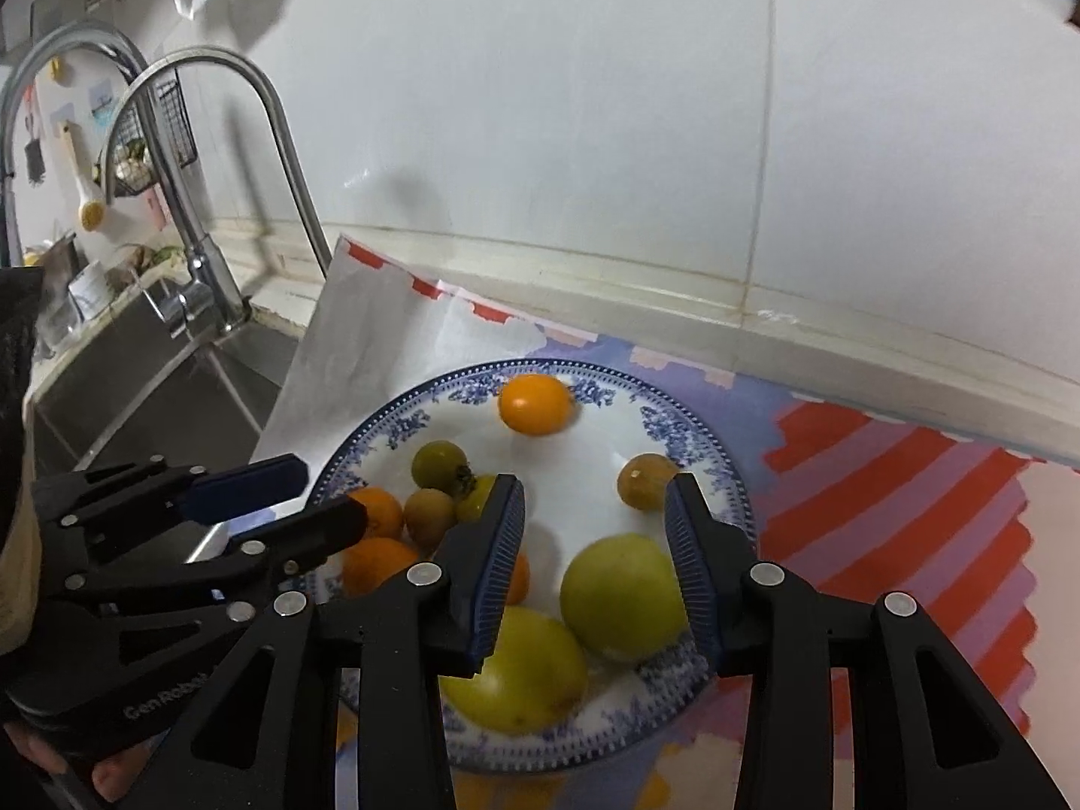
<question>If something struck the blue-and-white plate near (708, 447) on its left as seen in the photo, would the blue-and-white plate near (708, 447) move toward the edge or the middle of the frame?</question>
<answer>the edge</answer>
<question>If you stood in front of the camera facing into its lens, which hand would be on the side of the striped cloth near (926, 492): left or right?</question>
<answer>left</answer>
